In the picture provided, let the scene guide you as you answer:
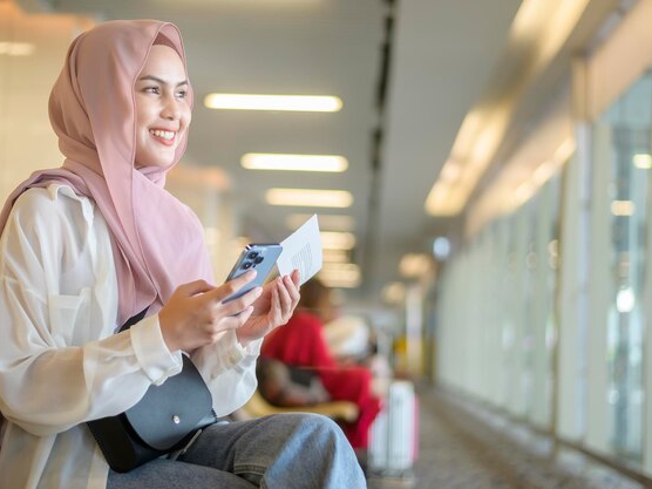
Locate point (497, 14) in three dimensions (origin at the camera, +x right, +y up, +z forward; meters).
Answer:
(1.11, 1.48, 6.09)

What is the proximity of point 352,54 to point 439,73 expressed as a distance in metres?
0.73

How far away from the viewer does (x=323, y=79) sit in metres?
8.10

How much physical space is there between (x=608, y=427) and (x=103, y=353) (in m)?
5.56

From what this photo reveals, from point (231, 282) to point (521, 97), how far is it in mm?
7423

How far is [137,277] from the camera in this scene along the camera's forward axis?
5.03 ft

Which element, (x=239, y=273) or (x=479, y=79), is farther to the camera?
(x=479, y=79)

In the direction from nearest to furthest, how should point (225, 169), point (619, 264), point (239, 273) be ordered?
point (239, 273) → point (619, 264) → point (225, 169)

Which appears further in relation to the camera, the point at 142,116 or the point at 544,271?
the point at 544,271

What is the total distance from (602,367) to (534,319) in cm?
265

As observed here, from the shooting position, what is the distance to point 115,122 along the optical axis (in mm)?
1555

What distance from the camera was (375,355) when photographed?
273 inches

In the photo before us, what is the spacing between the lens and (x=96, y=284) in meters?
1.47

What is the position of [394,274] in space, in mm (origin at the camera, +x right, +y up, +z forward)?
(1870, -831, 25728)

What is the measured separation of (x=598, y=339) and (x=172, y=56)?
17.6ft

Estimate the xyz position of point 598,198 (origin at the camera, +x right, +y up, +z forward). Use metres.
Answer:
(1.90, 0.32, 6.58)

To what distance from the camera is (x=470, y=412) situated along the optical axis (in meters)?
13.3

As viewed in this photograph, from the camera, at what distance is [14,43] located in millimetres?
3535

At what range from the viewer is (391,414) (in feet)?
20.2

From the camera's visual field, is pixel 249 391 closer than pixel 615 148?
Yes

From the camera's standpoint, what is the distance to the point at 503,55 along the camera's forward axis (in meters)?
7.60

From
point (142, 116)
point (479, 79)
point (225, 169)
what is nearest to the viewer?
point (142, 116)

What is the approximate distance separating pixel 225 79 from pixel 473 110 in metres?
2.78
